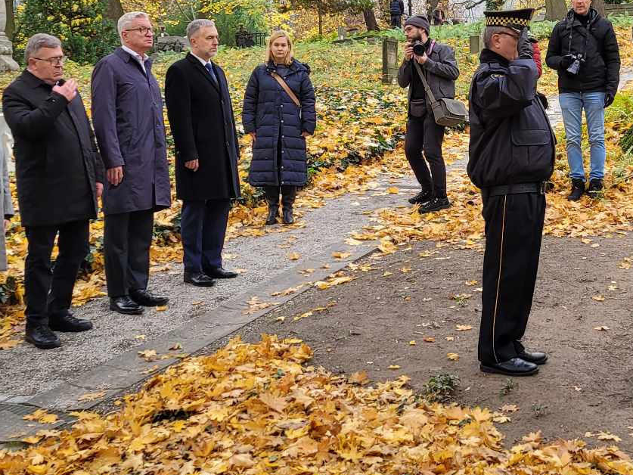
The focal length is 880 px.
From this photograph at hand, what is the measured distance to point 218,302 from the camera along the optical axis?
7.37 meters

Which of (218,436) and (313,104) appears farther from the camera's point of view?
(313,104)

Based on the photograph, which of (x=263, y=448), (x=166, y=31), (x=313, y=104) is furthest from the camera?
(x=166, y=31)

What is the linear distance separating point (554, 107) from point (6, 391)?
12.6 meters

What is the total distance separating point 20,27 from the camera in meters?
28.2

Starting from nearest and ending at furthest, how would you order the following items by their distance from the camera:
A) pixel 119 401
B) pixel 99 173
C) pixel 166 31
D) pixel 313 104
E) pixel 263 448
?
pixel 263 448
pixel 119 401
pixel 99 173
pixel 313 104
pixel 166 31

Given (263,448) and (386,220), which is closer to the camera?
(263,448)

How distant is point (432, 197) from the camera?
9.90 m

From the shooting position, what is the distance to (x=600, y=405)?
15.6ft

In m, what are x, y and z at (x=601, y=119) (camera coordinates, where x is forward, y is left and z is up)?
(9.09, -3.04, 1.25)

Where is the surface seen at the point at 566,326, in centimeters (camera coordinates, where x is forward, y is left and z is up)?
(605, -174, -62)

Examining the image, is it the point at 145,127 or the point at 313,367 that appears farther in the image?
the point at 145,127

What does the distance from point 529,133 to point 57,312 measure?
3.81 meters

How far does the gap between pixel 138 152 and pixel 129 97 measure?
432mm

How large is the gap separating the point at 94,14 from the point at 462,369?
22235 millimetres

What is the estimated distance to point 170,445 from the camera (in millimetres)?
4760

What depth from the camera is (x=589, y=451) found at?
4158mm

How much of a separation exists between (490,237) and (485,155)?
1.62 feet

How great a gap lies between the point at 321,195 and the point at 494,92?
21.4 feet

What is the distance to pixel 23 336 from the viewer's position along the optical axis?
23.1ft

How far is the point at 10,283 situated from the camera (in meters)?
7.92

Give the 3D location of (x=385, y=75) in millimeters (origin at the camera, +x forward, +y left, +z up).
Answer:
(18818, -1498, 3503)

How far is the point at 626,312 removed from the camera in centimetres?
619
